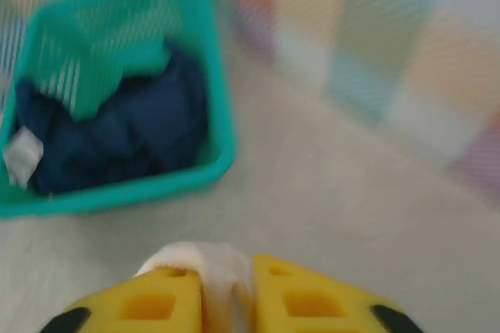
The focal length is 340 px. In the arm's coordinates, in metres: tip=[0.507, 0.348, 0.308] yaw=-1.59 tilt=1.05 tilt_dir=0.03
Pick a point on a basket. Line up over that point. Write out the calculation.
Basket: pixel (227, 146)
Spot straight below the gripper: (228, 272)
Offset right in the picture ≈ -0.016 m
Offset up in the picture ≈ 0.155 m
Picture right, in the arm's axes = (cos(yaw), sin(yaw)) = (cos(-1.59), sin(-1.59)) = (-0.019, -1.000)
Picture up, in the arm's axes = (-sin(yaw), cos(yaw)) = (1.000, -0.019)
Move = offset right · picture right + offset up · picture up = -0.016 · (-0.019, -1.000) + 0.155 · (1.000, -0.019) = (0.155, 0.013) m
New position = tip + move = (0.507, 0.348) + (0.155, 0.013) = (0.662, 0.361) m
Length of the move = √(0.155² + 0.013²) = 0.156 m
Already lined up (within 0.02 m)? 0.156 ≥ 0.02, so no
